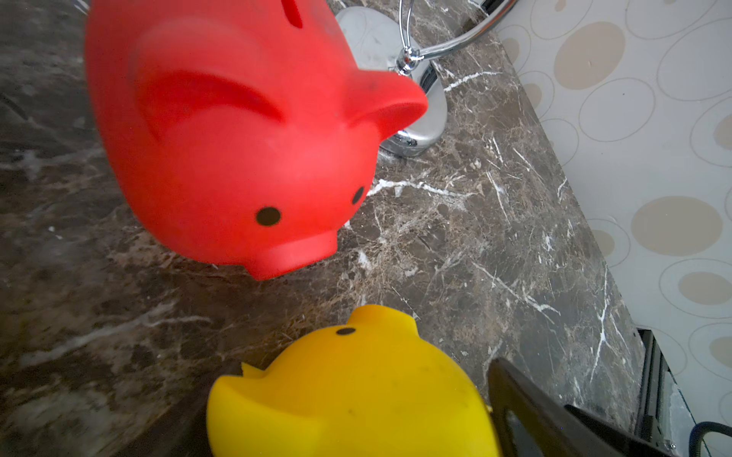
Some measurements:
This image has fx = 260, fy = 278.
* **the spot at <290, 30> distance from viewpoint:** 2.9 in
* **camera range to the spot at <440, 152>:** 11.3 in
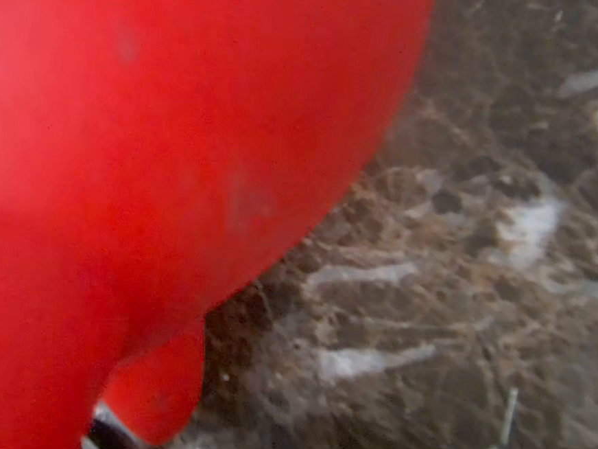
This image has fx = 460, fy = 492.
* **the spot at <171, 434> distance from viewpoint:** 3.7 in
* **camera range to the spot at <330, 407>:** 4.2 in
